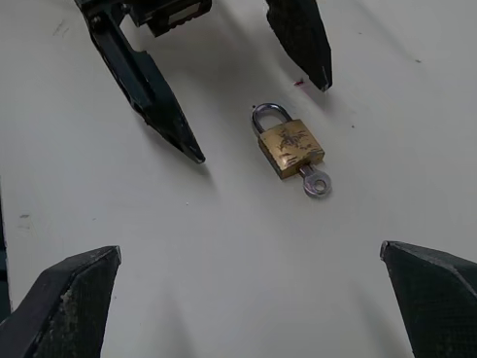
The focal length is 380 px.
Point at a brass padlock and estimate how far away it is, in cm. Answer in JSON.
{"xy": [291, 149], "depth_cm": 18.1}
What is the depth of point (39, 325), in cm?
6.2
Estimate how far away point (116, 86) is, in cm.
21.4
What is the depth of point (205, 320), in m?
0.156
